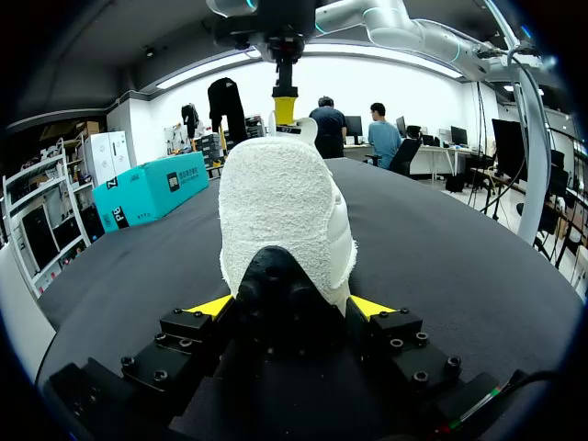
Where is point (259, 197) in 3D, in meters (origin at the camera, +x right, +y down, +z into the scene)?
(-0.014, -0.012, 0.081)

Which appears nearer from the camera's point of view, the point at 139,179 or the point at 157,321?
the point at 157,321

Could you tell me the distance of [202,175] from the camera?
0.713 metres

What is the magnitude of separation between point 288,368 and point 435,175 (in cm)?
450.0

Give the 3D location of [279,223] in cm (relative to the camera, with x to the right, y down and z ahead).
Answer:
(-0.5, -0.1, 8.1)

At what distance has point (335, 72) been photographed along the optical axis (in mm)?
2506

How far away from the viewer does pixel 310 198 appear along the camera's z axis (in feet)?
0.265

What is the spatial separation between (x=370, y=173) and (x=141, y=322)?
0.631 metres

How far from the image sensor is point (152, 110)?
2.625 m

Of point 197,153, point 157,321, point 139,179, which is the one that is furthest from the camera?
point 197,153

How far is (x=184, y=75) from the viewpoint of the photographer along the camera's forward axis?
2.115m

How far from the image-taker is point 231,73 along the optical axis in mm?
2489

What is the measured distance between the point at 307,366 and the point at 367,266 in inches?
4.29

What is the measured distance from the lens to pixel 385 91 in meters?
2.602

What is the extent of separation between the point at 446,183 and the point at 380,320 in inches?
150.34

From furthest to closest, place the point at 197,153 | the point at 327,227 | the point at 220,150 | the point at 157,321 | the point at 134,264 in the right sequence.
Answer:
the point at 220,150 → the point at 197,153 → the point at 134,264 → the point at 157,321 → the point at 327,227

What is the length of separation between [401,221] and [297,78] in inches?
133.27

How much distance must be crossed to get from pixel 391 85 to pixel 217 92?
3.006 m

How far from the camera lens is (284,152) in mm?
78

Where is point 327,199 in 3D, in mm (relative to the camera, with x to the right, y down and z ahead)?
(15, -11, 83)

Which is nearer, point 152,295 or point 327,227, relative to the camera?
point 327,227

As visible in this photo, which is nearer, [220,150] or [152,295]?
[152,295]

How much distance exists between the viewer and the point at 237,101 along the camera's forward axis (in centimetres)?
191.7
